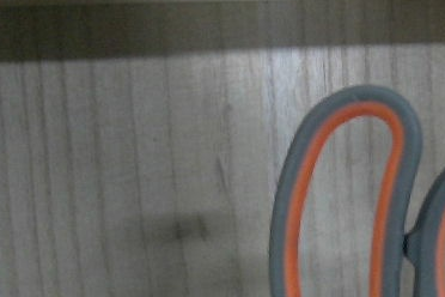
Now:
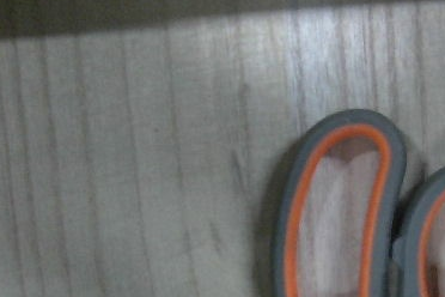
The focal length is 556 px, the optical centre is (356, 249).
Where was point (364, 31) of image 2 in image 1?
[324, 66]
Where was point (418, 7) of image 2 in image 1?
[366, 49]
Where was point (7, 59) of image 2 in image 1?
[33, 78]
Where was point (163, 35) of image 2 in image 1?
[162, 63]
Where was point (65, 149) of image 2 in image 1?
[79, 153]
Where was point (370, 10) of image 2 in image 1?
[329, 50]
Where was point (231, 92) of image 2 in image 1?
[217, 111]
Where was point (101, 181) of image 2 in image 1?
[108, 180]
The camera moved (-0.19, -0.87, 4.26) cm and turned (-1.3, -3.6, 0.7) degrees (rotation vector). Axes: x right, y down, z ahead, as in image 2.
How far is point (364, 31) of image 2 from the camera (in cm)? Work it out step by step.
Same point in image 1: (324, 66)
Lens distortion: small
With the camera's turn undone = (324, 66) rotated by (1.3, 3.6, -0.7) degrees = (357, 52)
Disparity in y = 52 - 31 = 21 px
Pixels from centre = 52 - 249 = -197 px
Depth = (focal length · move down - pixels from centre · move ahead) / disparity = (556 · (-0.87) - (-197) · 4.26) / 21 = (-483.72 - (-839.22)) / 21 = 355.5 / 21 = 16.9 cm
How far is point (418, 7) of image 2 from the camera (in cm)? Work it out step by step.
Same point in image 1: (366, 49)
Lens distortion: small
With the camera's turn undone = (366, 49) rotated by (1.3, 3.6, -0.7) degrees = (399, 34)
Disparity in y = 34 - 7 = 27 px
Pixels from centre = 34 - 249 = -215 px
Depth = (focal length · move down - pixels from centre · move ahead) / disparity = (556 · (-0.87) - (-215) · 4.26) / 27 = (-483.72 - (-915.9)) / 27 = 432.18 / 27 = 16.0 cm
